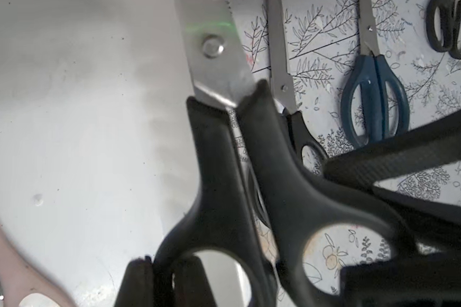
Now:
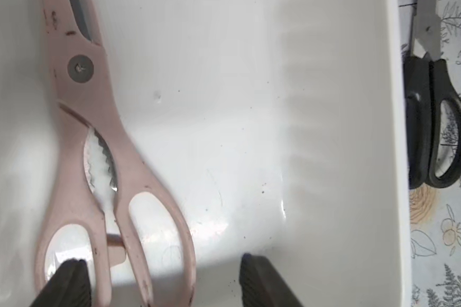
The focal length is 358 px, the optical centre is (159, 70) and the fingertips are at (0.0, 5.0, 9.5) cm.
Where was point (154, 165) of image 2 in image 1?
[41, 263]
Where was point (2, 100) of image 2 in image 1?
out of view
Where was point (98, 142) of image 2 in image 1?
out of view
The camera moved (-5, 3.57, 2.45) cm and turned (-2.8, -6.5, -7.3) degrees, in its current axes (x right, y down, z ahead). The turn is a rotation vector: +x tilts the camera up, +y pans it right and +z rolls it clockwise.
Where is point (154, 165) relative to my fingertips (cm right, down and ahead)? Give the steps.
In image 1: (41, 263)
Lens distortion: small
Without the rotation = (41, 263) rotated by (2.8, 6.5, 7.3) degrees = (66, 222)
Disparity in x = 66 - 154 = -88 px
Pixels from centre = 66 - 159 = -93 px
Depth = (focal length × move right - pixels from centre × move ahead) / disparity = (358 × (-5) - (-93) × 2.45) / (-88) = (-1790 - (-227.85)) / (-88) = -1562.15 / (-88) = 17.8 cm
Right of the camera ≈ -0.2 cm
Down from the camera ≈ 4.4 cm
From the fingertips = (right, down, depth) - fingertips = (-0.2, 4.4, 17.8) - (0.0, 5.0, 9.5) = (-0.2, -0.6, 8.3) cm
Would closing now pinch that exact spot? no
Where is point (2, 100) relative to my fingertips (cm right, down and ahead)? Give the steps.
In image 1: out of view, so can't triangulate
Estimated depth ≈ 15.4 cm
Right of the camera = (x - centre x) × depth / focal length = (2 - 159) × 15.4 / 358 = -6.8 cm
Down from the camera = (y - centre y) × depth / focal length = (100 - 70) × 15.4 / 358 = 1.3 cm
From the fingertips = (right, down, depth) - fingertips = (-6.8, 1.3, 15.4) - (0.0, 5.0, 9.5) = (-6.8, -3.7, 5.9) cm
Would closing now pinch that exact spot? no
